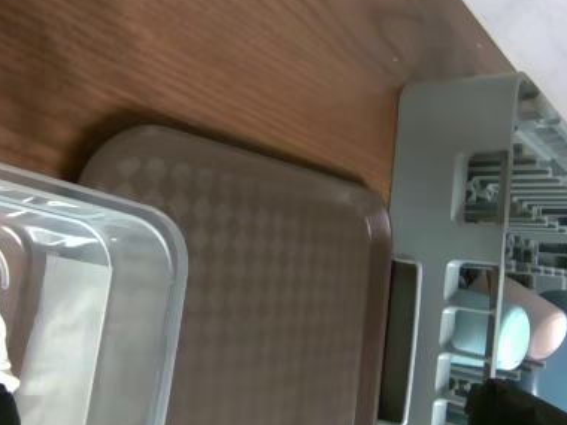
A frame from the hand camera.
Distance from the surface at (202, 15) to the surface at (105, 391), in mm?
220 millimetres.
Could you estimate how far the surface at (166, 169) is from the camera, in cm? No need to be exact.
26 centimetres.
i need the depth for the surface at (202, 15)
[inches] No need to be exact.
11 inches.
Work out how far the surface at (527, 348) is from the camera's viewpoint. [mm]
445 millimetres.
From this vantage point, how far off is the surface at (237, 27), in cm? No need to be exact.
31 centimetres.
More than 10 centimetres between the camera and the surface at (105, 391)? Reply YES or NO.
YES.
